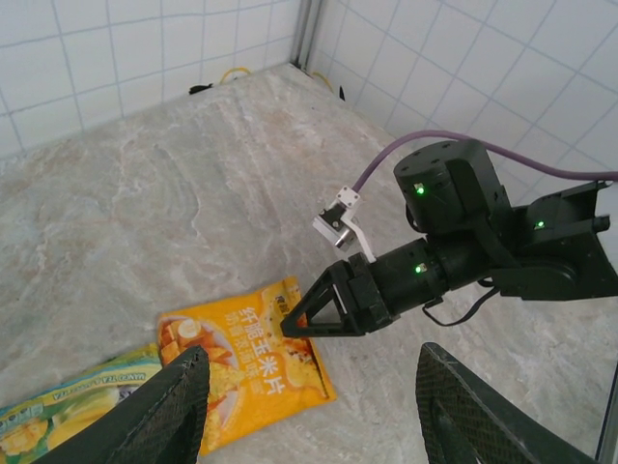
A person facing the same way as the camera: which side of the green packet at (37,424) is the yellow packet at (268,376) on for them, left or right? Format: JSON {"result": "right"}
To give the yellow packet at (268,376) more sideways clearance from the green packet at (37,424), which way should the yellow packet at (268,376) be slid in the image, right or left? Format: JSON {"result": "right"}
